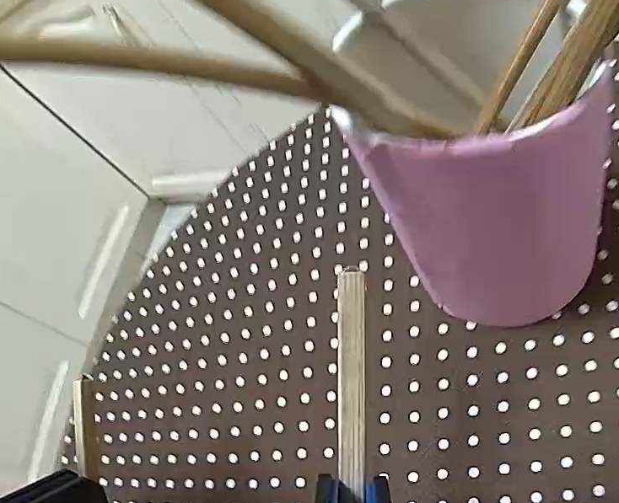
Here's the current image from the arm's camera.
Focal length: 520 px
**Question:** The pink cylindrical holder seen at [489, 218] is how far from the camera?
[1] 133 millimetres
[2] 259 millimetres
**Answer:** 1

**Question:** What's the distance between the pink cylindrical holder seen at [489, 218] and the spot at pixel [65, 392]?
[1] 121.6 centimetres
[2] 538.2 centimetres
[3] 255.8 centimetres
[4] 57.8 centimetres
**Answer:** 1

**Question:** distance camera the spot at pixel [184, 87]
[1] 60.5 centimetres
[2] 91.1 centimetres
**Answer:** 2

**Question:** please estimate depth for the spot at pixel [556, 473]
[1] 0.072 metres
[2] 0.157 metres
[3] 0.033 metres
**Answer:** 2

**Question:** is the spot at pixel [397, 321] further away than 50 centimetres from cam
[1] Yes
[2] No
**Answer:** 2

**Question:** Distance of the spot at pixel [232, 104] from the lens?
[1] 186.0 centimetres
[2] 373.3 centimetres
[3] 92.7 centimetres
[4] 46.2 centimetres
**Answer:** 3

